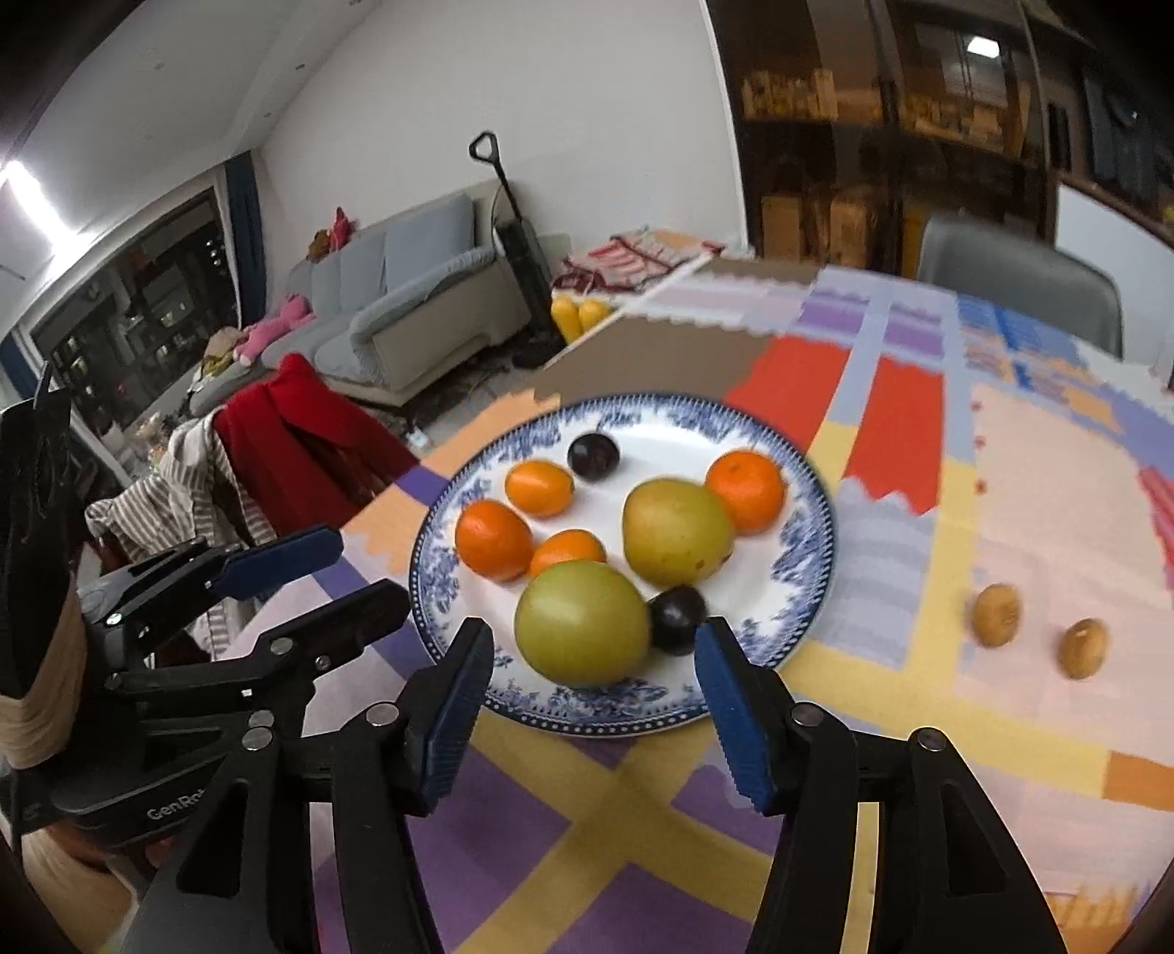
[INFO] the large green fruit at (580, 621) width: 4.7 centimeters.
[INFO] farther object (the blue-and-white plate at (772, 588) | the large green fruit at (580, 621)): The blue-and-white plate.
